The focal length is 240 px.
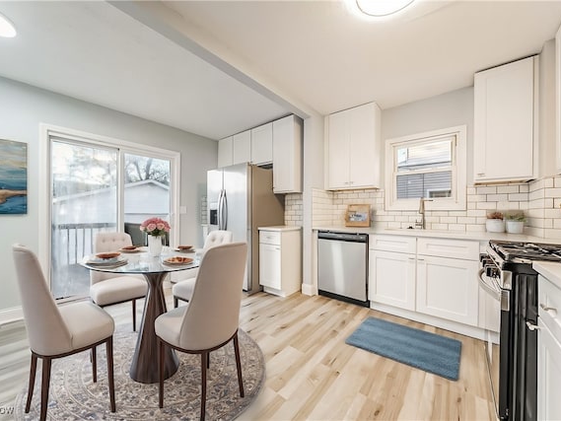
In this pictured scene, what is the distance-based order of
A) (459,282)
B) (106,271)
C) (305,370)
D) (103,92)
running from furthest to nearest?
(103,92) → (459,282) → (305,370) → (106,271)

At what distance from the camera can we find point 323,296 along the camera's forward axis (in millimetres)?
3179

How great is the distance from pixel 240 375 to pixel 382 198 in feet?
8.84

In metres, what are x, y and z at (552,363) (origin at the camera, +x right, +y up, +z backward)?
(1.00, -0.56, -0.90)

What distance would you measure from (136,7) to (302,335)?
2733 mm

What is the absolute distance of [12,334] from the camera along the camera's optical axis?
2138mm

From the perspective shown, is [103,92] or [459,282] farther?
[103,92]

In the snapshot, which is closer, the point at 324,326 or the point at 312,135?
the point at 324,326

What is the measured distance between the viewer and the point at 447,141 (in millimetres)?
2835

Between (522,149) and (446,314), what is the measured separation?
63.6 inches

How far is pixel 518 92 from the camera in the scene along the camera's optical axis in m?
2.14

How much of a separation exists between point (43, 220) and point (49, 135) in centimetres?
99

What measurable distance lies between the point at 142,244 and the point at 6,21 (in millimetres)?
2694

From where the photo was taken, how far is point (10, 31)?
66.9 inches

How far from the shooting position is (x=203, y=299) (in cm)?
123

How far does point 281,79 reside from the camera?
248 centimetres

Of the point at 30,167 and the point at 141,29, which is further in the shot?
the point at 30,167

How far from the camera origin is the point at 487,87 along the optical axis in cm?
227

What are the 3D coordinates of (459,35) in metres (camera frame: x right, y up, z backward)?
(1.38, 1.34, -1.86)

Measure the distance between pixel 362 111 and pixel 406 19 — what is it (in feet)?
4.53

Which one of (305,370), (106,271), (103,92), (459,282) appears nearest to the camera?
(106,271)

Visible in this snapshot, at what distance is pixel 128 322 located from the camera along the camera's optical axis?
94.9 inches

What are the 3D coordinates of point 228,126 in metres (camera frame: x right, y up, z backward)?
(-0.87, 1.37, -3.85)
